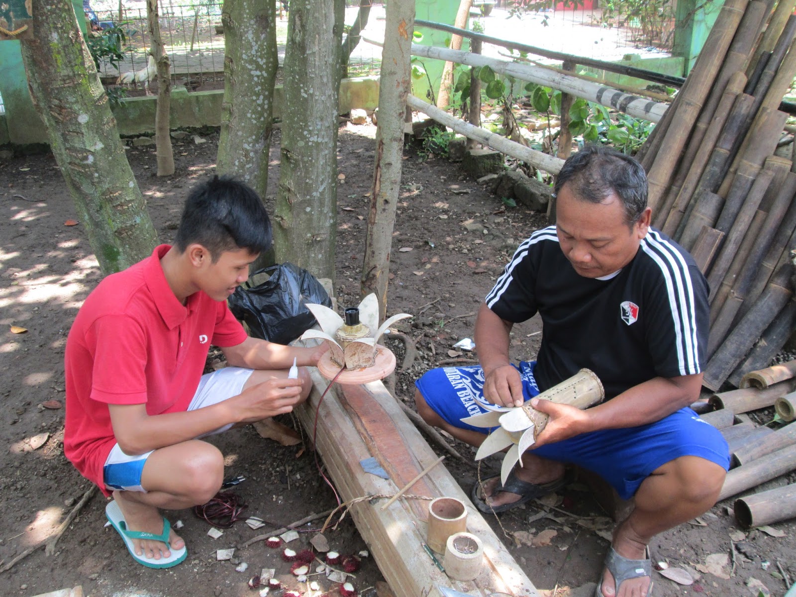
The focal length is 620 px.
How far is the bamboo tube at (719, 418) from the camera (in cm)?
302.3
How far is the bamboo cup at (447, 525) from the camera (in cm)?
194.0
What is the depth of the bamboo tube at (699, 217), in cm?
350.2
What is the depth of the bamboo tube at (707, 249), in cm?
342.4
